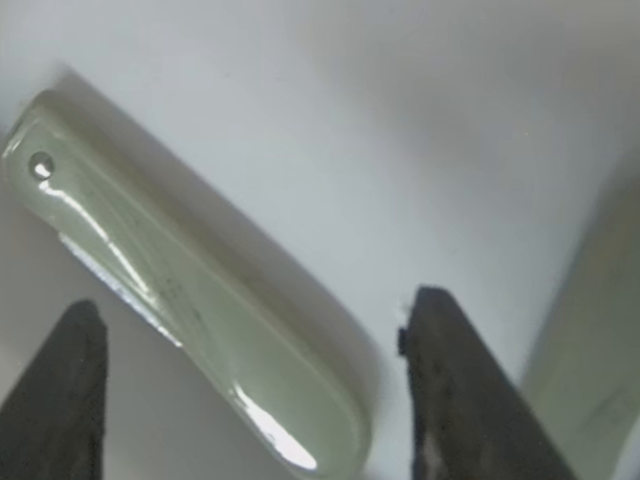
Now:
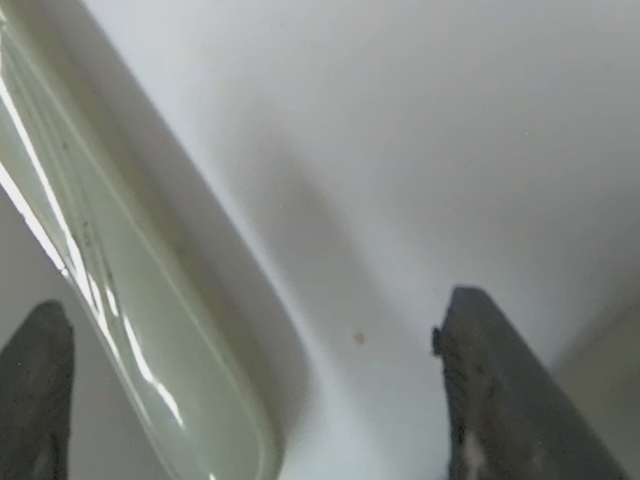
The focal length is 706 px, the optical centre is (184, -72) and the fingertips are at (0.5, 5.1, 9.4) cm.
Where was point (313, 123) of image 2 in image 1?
[322, 147]
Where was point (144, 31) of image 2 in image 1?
[175, 117]
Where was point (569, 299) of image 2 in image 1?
[562, 215]
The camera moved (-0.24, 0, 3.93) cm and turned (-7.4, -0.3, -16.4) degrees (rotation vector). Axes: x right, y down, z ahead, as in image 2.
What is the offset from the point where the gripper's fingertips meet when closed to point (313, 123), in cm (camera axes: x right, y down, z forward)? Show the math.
Match in image 1: (322, 147)
Lens distortion: small, but non-square pixels can throw off triangulation
Depth by eye ~ 12.8 cm
Right of the camera ~ 2.3 cm
Down from the camera ~ 3.3 cm
From the fingertips = (right, down, depth) - fingertips = (2.3, 3.3, 12.8) - (0.5, 5.1, 9.4) = (1.8, -1.8, 3.4) cm
Is that point where the fingertips would close? no
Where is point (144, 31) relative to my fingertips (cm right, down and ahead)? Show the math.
Match in image 1: (175, 117)
Lens distortion: small, but non-square pixels can throw off triangulation
Depth by eye ~ 13.2 cm
Right of the camera = (x - centre x) * depth / focal length = (144 - 184) * 13.2 / 706 = -0.7 cm
Down from the camera = (y - centre y) * depth / focal length = (31 - (-72)) * 13.2 / 706 = 1.9 cm
From the fingertips = (right, down, depth) - fingertips = (-0.7, 1.9, 13.2) - (0.5, 5.1, 9.4) = (-1.2, -3.2, 3.8) cm
Is that point where the fingertips would close? no
